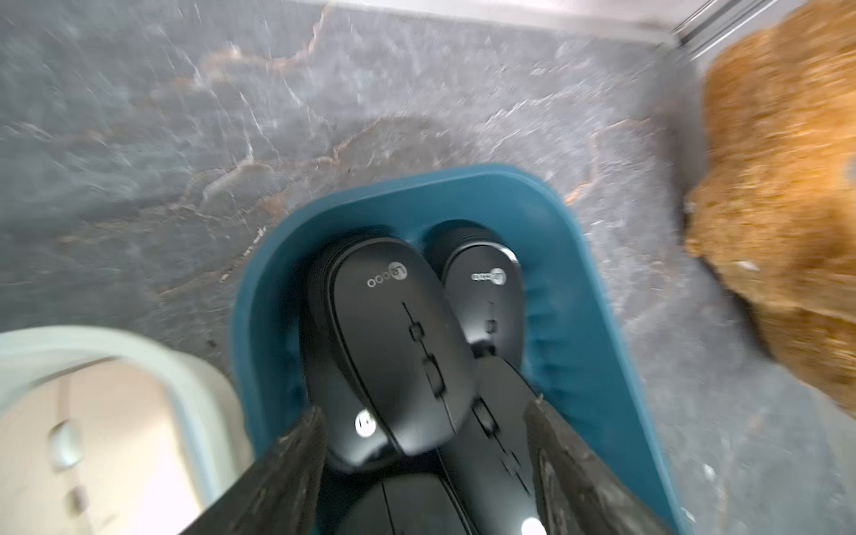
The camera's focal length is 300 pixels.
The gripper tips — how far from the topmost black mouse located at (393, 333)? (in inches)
Close to 1.6 inches.

